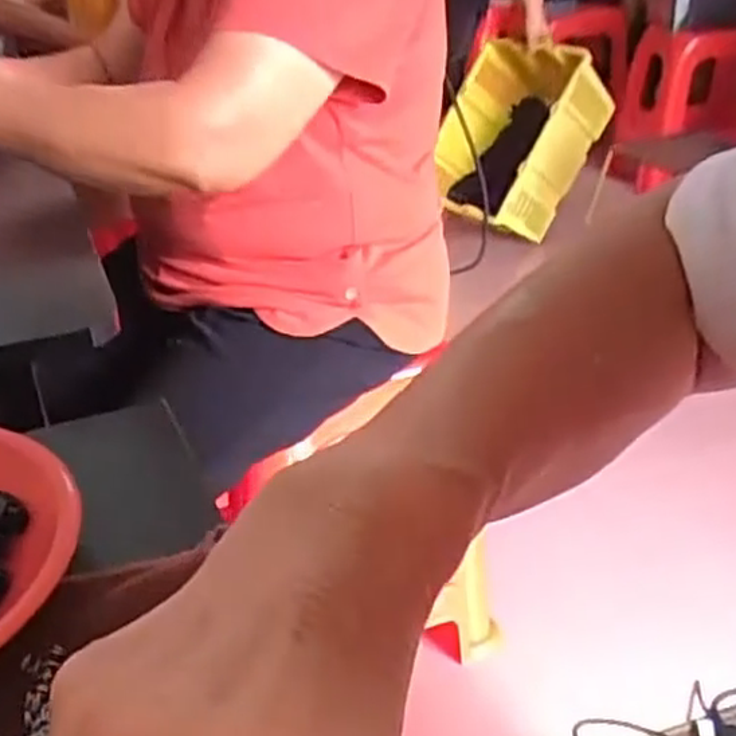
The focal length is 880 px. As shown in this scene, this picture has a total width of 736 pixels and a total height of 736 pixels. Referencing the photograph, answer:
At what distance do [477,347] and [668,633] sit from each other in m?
0.75

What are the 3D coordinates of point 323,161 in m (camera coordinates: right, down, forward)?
(-0.047, -0.199, 0.884)

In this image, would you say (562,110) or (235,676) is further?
(562,110)

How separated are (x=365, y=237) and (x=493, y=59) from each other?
1.75 meters

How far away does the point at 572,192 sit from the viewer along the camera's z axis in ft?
8.50

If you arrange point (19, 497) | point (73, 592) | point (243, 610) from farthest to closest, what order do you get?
point (19, 497) → point (73, 592) → point (243, 610)

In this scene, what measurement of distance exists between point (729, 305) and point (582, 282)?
0.158 ft

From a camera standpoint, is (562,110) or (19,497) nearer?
(19,497)

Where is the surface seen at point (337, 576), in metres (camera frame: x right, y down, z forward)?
(-0.007, 0.051, 0.211)

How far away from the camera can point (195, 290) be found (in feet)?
3.12

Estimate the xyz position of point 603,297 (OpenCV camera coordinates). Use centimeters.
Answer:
(8.1, -2.4, 33.3)

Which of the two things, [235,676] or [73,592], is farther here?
[73,592]

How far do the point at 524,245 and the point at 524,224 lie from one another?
0.174ft

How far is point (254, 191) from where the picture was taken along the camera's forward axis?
2.856ft

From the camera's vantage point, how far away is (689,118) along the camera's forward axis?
8.879ft

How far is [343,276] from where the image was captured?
922 mm

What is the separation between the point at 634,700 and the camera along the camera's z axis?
94.7cm

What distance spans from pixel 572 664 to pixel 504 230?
165.5 cm

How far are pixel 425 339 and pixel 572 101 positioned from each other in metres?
1.63

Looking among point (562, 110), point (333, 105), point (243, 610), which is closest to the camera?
point (243, 610)

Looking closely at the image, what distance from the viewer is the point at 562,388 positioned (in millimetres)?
301

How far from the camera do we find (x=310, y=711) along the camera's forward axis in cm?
18.3

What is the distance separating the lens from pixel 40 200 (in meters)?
0.78
